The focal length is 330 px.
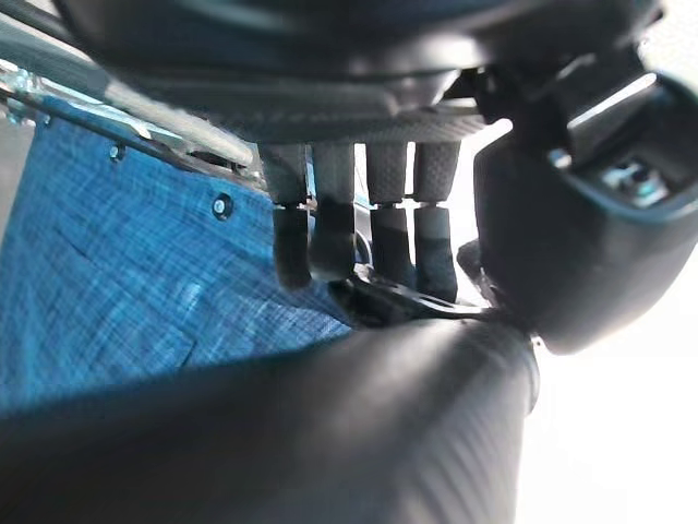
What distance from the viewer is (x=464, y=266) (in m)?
0.111

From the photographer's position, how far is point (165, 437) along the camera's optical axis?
35 mm

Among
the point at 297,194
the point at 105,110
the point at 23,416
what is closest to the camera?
the point at 23,416

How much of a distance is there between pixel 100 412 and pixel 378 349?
0.042 meters

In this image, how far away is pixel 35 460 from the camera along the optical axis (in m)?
0.032

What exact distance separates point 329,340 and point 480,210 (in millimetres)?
48

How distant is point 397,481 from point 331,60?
0.064 metres

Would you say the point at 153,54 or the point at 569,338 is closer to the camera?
the point at 153,54

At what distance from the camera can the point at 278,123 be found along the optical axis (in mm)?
71

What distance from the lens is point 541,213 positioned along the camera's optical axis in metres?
0.068

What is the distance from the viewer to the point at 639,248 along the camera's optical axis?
0.193 feet

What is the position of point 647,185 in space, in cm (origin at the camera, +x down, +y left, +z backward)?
(-1.5, -4.9, -5.7)

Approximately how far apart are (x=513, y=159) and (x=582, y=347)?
5.4cm

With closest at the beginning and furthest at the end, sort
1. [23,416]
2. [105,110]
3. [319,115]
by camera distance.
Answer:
1. [23,416]
2. [319,115]
3. [105,110]

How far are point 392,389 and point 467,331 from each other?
35mm

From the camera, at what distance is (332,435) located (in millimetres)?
43

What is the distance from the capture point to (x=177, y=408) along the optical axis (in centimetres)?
4.1

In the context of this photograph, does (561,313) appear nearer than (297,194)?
Yes

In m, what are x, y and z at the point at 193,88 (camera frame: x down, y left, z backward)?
(-0.032, 0.030, -0.056)

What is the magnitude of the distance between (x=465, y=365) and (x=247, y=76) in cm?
6.6

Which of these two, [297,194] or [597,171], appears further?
[297,194]

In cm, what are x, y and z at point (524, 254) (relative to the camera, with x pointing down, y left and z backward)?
(-0.4, -3.7, -7.7)

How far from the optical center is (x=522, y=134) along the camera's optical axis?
0.066 metres
